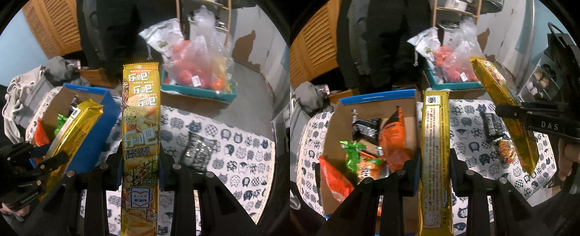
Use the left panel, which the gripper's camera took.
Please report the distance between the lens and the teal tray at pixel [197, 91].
39.4 centimeters
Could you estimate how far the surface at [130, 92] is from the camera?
10.8 centimeters
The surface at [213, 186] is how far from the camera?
5.4 centimeters
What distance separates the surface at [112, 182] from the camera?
6.5 centimeters
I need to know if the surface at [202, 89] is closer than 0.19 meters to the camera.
nope
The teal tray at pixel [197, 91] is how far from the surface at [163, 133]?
23.0 centimeters
